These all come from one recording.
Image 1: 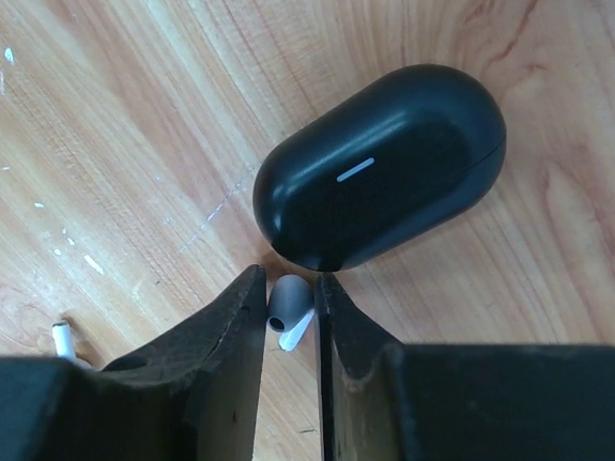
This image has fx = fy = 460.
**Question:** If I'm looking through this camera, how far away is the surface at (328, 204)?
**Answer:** 113 mm

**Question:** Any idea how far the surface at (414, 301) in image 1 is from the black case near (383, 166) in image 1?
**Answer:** 61 mm

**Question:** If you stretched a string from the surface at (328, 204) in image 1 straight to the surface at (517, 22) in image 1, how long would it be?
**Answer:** 63 mm

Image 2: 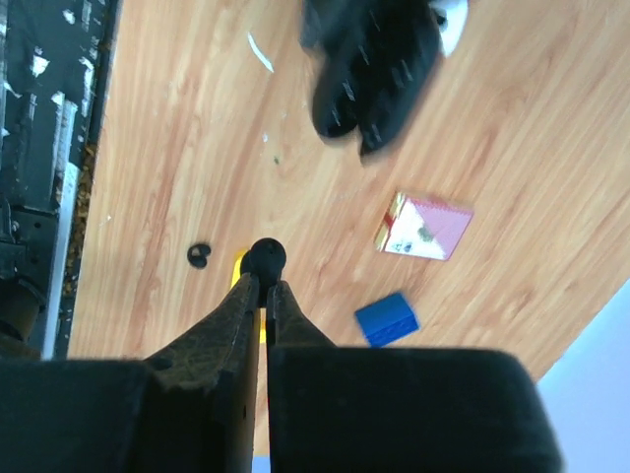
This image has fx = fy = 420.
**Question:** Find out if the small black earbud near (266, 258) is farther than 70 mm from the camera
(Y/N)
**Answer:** Y

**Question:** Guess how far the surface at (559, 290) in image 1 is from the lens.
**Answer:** 142 mm

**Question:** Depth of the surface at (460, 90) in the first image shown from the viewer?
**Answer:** 102 mm

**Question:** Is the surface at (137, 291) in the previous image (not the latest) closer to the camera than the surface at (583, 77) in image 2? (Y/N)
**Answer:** Y

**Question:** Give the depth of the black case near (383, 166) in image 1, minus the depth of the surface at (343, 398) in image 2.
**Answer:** 74 mm

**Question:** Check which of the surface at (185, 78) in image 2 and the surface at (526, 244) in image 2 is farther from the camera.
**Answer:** The surface at (526, 244) in image 2

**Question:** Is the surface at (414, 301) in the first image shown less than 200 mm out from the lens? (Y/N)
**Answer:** Y

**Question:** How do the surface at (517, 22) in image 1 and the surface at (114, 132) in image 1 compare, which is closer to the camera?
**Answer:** The surface at (517, 22) in image 1

